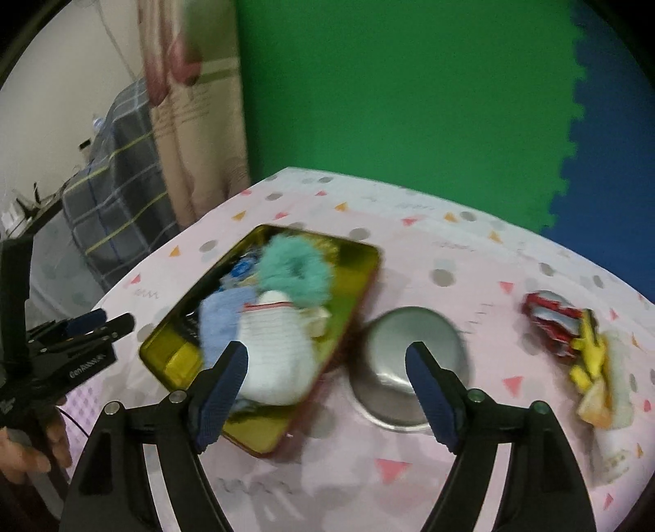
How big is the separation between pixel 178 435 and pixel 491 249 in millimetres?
410

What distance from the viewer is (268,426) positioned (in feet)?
0.617

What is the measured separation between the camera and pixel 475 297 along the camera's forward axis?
0.872ft

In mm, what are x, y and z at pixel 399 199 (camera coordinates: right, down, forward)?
(139, -146, 442)

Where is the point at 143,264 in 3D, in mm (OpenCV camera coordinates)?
(-343, -26, 383)

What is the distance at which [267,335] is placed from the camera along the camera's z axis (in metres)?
0.188

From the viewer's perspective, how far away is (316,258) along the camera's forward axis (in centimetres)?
26.9

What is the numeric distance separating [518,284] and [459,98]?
322mm

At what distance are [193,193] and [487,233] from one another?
0.617 metres

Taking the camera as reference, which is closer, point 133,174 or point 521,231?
point 521,231

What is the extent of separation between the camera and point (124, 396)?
20.0 centimetres

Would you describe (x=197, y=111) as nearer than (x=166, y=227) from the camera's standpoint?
Yes

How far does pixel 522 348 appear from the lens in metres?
0.207

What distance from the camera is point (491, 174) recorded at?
13.90 inches

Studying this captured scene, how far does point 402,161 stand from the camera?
1.482ft

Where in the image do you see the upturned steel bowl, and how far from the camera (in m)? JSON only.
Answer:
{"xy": [387, 348], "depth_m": 0.195}

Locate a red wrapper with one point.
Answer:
(548, 319)

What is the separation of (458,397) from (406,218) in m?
0.366

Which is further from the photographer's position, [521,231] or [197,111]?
[197,111]
